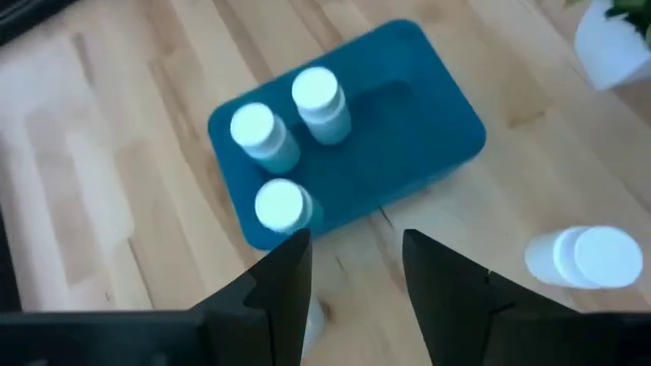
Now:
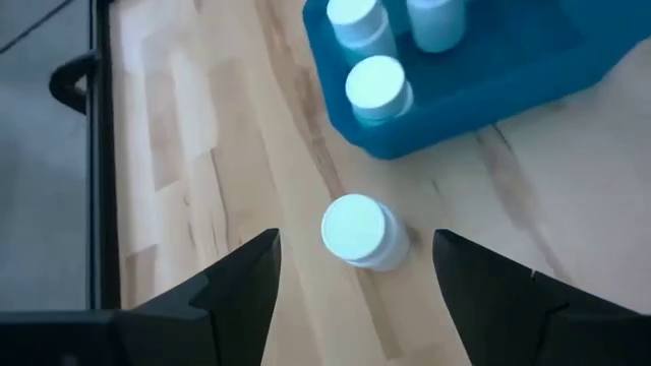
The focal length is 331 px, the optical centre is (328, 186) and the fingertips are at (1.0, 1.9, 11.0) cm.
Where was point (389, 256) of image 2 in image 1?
[310, 330]
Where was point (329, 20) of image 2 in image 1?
[233, 138]
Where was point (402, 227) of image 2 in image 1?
[316, 303]
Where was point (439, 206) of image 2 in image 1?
[344, 280]
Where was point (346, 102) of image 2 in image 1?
[256, 212]
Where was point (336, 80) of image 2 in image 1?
[245, 190]
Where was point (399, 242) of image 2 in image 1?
[316, 317]
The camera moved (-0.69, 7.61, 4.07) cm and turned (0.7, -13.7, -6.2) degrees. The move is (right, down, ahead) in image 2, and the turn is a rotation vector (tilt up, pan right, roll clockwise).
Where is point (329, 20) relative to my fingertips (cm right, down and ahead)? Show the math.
Same point in image 1: (233, 138)
Lens distortion: small
Without the rotation = (233, 138) rotated by (-0.7, 13.7, 6.2) degrees = (320, 138)
Shift in y = 138 - 20 = 118 px
Pixels from centre = 138 - 186 = -48 px
Depth = (focal length · move down - pixels from centre · move ahead) / shift = (331 · 7.61 - (-48) · 4.07) / 118 = (2518.91 - (-195.36)) / 118 = 2714.27 / 118 = 23.0 cm
Right of the camera = (x - centre x) · depth / focal length = (329 - 328) · 23.0 / 331 = 0.1 cm
Down from the camera = (y - centre y) · depth / focal length = (20 - 186) · 23.0 / 331 = -11.5 cm
Offset = (right, down, depth) - fingertips = (0.1, -11.5, 23.0) - (1.0, 1.9, 11.0) = (-0.9, -13.4, 12.0) cm
Is that point where the fingertips would close? no
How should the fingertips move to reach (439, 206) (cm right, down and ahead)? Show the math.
Same point in image 1: (344, 280)
Lens distortion: small
Without the rotation = (344, 280) rotated by (-0.7, 13.7, 6.2) degrees = (415, 294)
Shift in y = 294 - 206 = 88 px
Pixels from centre = 294 - 186 = 108 px
Depth = (focal length · move down - pixels from centre · move ahead) / shift = (331 · 7.61 - 108 · 4.07) / 88 = (2518.91 - 439.56) / 88 = 2079.35 / 88 = 23.6 cm
Right of the camera = (x - centre x) · depth / focal length = (439 - 328) · 23.6 / 331 = 7.9 cm
Down from the camera = (y - centre y) · depth / focal length = (206 - 186) · 23.6 / 331 = 1.4 cm
Offset = (right, down, depth) - fingertips = (7.9, 1.4, 23.6) - (1.0, 1.9, 11.0) = (6.9, -0.5, 12.6) cm
Is that point where the fingertips would close? no
